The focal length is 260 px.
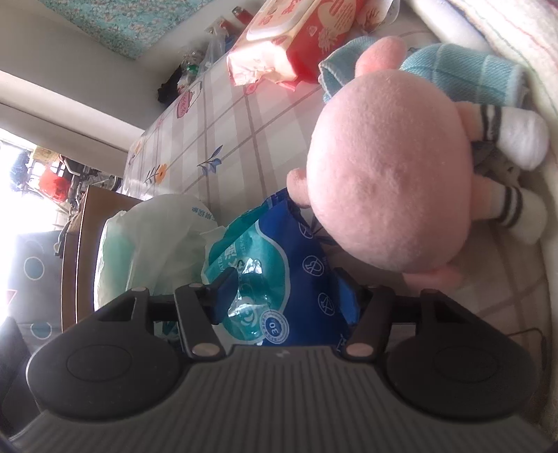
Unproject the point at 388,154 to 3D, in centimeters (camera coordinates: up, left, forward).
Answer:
(2.1, -3.8, 8.7)

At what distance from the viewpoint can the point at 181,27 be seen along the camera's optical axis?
1.298m

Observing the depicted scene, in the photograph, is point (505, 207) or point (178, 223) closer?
point (505, 207)

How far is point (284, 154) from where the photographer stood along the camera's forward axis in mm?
224

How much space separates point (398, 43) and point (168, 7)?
1.757 metres

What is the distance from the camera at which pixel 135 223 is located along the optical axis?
0.206 metres

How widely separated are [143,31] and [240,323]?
6.214 feet

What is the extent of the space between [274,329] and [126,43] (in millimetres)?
1989

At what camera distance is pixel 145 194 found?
0.427m

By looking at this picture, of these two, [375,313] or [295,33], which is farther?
[295,33]

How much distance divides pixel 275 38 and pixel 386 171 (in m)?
0.172

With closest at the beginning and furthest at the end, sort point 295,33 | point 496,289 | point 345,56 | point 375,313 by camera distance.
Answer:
point 375,313
point 496,289
point 345,56
point 295,33

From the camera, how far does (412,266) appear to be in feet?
0.337

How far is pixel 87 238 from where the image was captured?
0.269 m

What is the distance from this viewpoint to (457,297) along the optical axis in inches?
4.55

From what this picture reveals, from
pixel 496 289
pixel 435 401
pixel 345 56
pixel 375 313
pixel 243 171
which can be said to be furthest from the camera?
pixel 243 171

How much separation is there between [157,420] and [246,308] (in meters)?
0.091

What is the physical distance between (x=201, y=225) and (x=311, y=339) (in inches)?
5.74

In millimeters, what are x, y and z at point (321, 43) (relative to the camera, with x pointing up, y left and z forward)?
(146, -32, 188)

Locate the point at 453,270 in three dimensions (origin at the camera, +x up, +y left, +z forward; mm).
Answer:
(-30, -91, 117)

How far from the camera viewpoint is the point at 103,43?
1.190m

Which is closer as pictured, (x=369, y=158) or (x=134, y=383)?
(x=134, y=383)

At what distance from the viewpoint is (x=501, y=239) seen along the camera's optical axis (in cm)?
10.6
